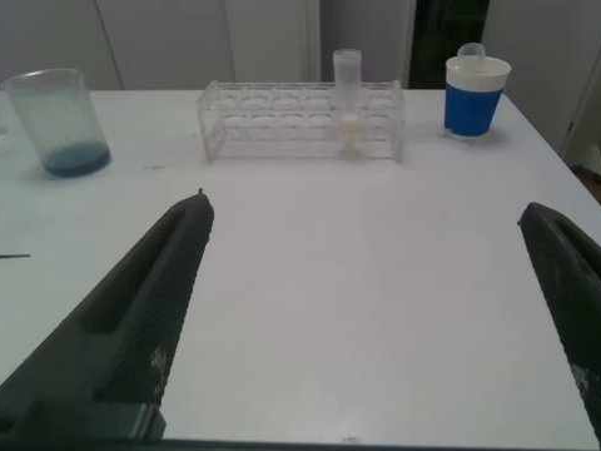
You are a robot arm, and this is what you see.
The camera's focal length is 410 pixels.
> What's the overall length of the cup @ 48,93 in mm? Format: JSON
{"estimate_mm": 120}
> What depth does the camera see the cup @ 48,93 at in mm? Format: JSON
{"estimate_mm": 419}
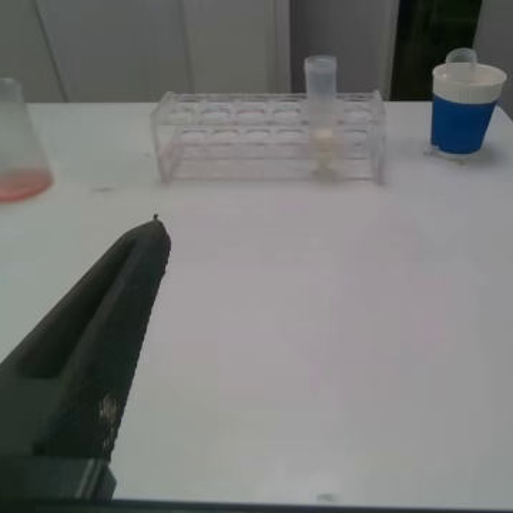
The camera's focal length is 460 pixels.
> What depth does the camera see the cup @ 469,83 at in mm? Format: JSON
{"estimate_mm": 502}
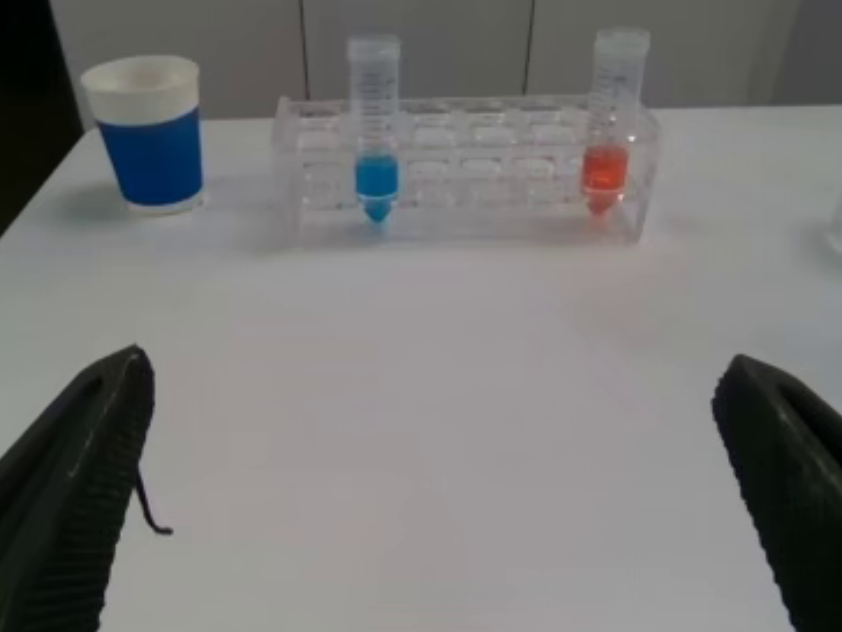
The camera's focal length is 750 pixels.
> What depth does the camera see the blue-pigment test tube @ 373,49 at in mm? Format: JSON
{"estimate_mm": 440}
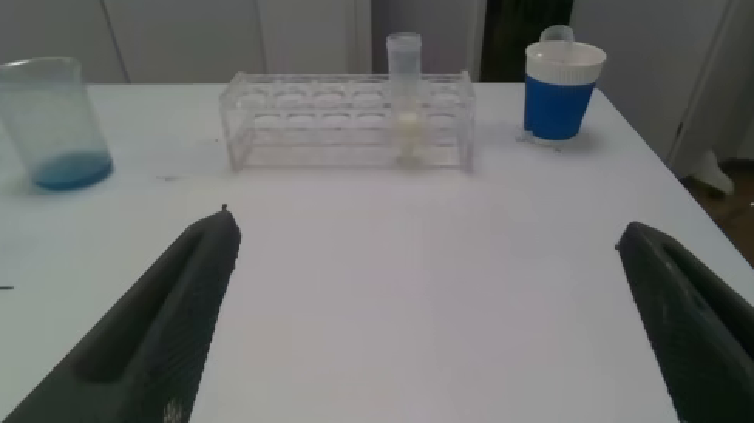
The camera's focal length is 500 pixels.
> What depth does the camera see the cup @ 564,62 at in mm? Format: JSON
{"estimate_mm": 501}
